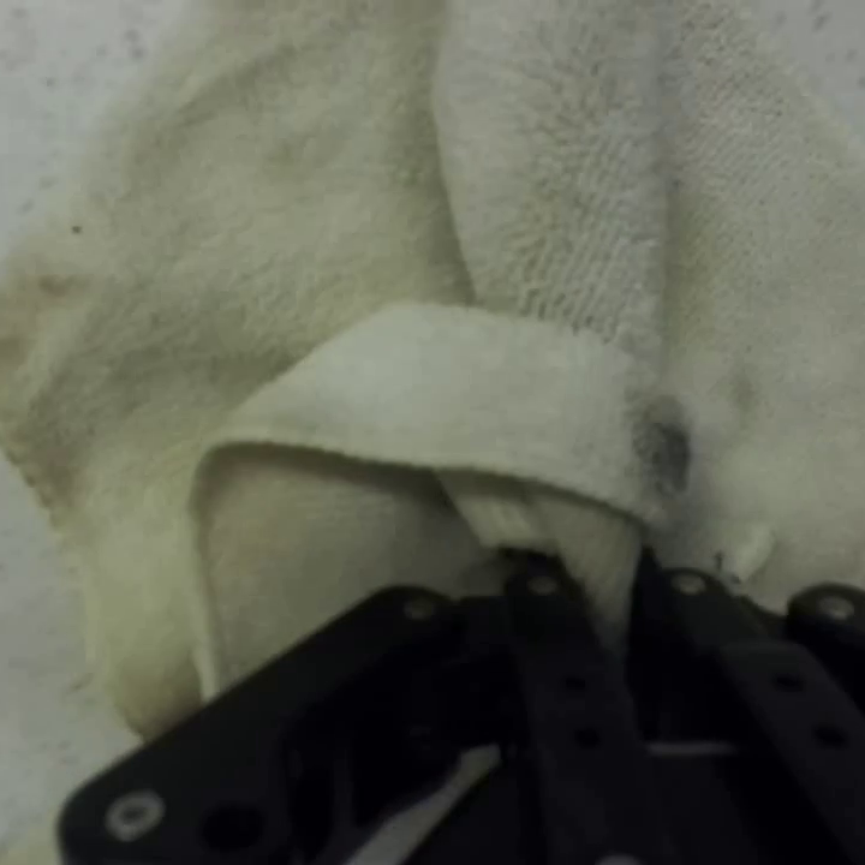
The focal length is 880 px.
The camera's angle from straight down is 17°.
